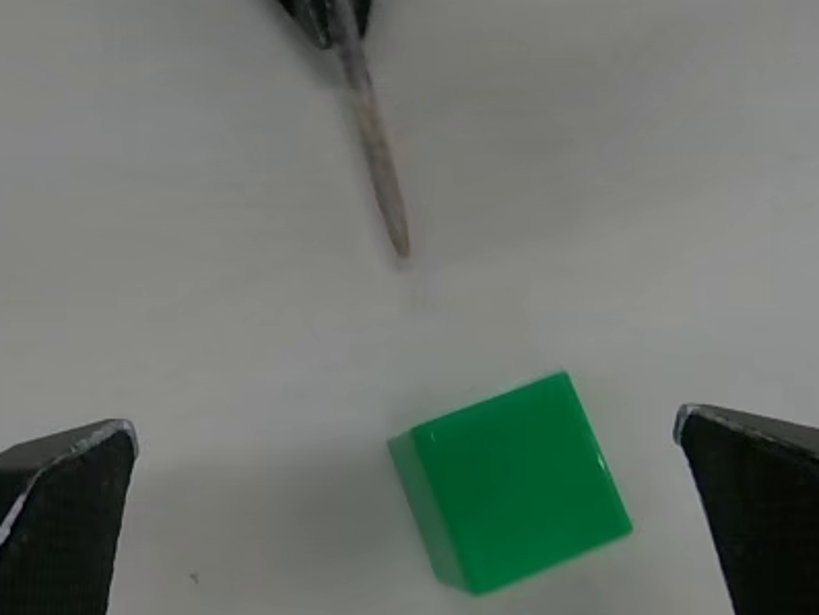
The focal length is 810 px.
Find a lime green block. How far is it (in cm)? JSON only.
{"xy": [508, 483], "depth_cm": 12.7}
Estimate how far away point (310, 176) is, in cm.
16.1
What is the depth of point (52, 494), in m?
0.07
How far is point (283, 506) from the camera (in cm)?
14.6
